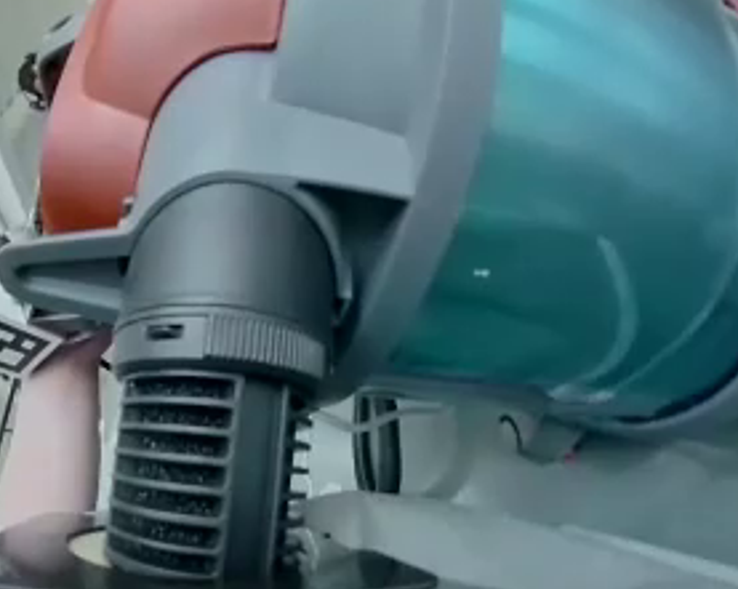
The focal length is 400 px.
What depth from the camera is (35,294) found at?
96 mm

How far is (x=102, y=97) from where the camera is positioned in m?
0.106

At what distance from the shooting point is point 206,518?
0.076 metres

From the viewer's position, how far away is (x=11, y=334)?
0.633 ft

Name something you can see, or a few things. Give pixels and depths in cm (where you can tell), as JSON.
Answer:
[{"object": "inlet", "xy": [206, 430], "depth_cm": 7.9}, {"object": "collar", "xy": [177, 582]}]

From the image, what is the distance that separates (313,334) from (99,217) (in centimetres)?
8.2

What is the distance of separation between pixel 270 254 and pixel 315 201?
0.021m

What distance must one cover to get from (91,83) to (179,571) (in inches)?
5.97

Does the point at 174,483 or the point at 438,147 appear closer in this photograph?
the point at 174,483

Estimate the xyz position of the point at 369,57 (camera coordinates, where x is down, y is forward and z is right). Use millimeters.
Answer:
(-65, 110, 3)

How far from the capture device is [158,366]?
3.14 inches

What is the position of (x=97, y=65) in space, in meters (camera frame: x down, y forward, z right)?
(-0.080, 0.104, -0.080)

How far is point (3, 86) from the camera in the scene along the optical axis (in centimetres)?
229.3

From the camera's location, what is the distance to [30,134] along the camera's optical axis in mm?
2683

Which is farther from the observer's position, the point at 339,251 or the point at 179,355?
the point at 339,251

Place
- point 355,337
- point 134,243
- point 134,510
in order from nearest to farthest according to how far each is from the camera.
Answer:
1. point 134,510
2. point 134,243
3. point 355,337

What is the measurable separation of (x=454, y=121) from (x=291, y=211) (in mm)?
49

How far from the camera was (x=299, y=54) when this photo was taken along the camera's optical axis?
0.108 meters
